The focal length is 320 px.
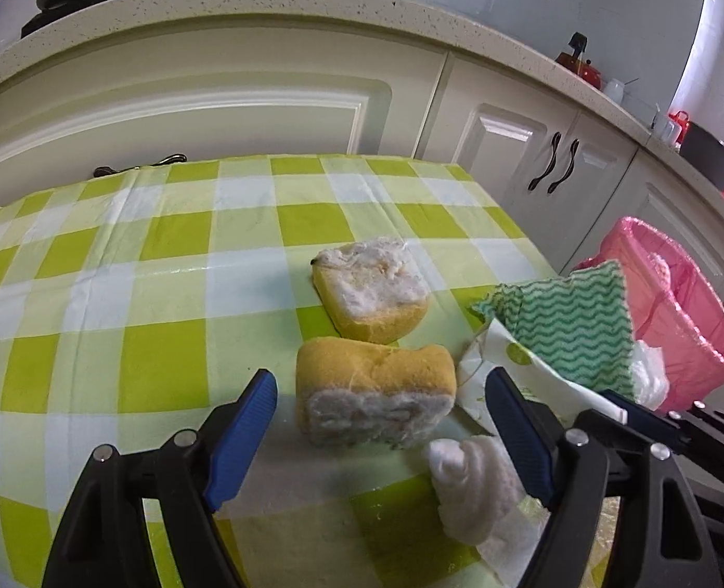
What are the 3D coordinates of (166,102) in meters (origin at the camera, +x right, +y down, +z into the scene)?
(-0.219, -0.208, 0.257)

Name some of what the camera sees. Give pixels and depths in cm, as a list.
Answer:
- checked table (123, 287): 17.8 cm
- yellow sponge (375, 396): 11.8 cm

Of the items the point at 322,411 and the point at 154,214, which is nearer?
the point at 322,411

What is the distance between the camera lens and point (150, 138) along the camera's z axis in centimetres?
28.0

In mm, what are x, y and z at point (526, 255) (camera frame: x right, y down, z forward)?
(166, -39, 295)

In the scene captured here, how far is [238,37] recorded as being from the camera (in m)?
0.229

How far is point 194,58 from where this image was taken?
0.230 m

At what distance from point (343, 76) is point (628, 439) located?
15.82 inches

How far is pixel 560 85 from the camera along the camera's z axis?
33.2 centimetres

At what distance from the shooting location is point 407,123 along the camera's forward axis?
0.375 metres

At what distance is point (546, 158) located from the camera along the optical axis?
482 mm

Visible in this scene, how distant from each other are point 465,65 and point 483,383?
0.385 metres

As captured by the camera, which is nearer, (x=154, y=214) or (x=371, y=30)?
(x=154, y=214)

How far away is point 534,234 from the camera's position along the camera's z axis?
0.652 metres

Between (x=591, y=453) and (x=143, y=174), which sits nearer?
(x=591, y=453)

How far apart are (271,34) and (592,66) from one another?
110.2 cm

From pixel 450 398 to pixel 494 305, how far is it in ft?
0.383

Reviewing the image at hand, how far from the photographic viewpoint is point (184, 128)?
0.290 m
